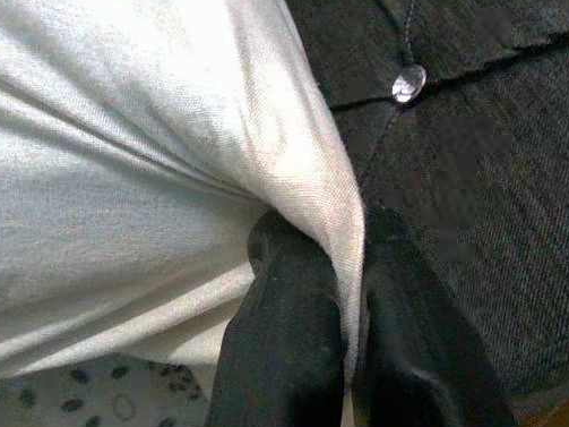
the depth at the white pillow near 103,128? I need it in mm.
I'd estimate 84mm.

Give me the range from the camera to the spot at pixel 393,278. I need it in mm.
66mm.

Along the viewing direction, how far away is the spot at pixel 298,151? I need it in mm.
About 75mm from the camera.

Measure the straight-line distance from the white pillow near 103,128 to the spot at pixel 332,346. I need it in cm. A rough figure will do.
Around 6cm, point to point.

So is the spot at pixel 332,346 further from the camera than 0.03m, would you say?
yes

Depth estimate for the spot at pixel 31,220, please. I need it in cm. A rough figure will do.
Looks like 9cm.

